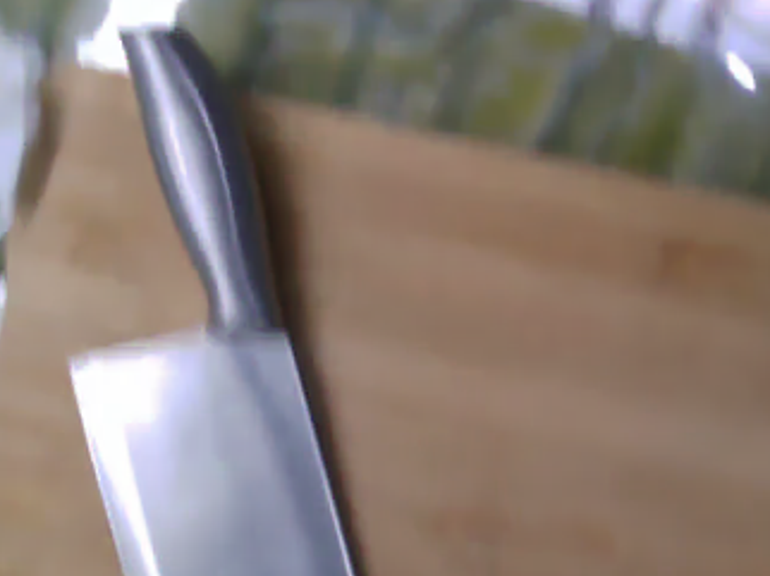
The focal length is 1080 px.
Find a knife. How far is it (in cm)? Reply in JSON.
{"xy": [192, 400], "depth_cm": 38.3}
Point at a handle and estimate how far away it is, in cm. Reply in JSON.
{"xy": [197, 142], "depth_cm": 36.5}
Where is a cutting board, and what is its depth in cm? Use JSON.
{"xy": [622, 357], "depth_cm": 37.4}
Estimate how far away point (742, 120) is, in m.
0.383
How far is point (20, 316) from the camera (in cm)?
39.7
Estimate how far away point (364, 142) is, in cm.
38.2
